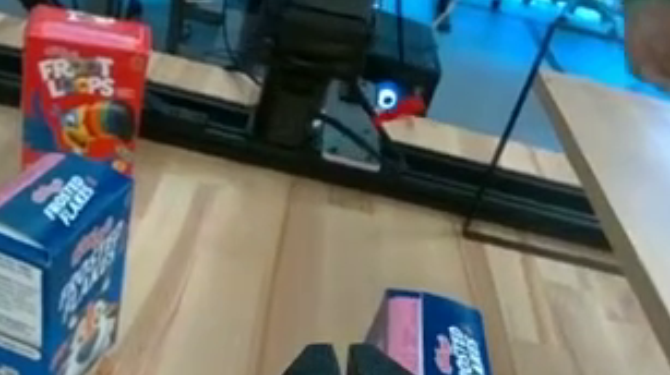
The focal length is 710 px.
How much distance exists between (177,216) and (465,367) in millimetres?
302

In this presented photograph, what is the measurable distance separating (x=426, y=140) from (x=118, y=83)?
0.353 meters

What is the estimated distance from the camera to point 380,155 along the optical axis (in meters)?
0.624

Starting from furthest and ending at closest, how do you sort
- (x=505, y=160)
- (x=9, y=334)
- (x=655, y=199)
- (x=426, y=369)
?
(x=505, y=160)
(x=655, y=199)
(x=9, y=334)
(x=426, y=369)

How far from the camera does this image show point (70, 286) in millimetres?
280

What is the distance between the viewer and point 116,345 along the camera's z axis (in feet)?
1.261

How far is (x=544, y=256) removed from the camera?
59.4 cm

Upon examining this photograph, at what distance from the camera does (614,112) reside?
484 mm

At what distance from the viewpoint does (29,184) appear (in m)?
0.281

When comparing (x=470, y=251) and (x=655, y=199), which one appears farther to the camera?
(x=470, y=251)

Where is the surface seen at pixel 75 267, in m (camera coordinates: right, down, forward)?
(-0.105, 0.032, 0.279)

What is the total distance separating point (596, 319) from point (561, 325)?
36 mm

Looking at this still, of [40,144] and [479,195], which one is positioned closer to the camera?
[40,144]

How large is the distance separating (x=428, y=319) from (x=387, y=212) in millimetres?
319

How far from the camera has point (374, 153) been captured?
62.3cm

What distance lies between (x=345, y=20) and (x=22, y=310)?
351 millimetres

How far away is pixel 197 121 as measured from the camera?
0.592 m

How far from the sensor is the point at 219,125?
59.6cm

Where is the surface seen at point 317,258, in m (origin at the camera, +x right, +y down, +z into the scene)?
(-0.013, 0.052, 0.510)

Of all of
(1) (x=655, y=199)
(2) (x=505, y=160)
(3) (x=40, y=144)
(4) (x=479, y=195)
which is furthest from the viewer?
(2) (x=505, y=160)

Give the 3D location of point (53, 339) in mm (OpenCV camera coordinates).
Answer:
(-115, 62, 278)

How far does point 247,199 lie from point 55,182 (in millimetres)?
269

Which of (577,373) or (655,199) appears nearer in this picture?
(655,199)
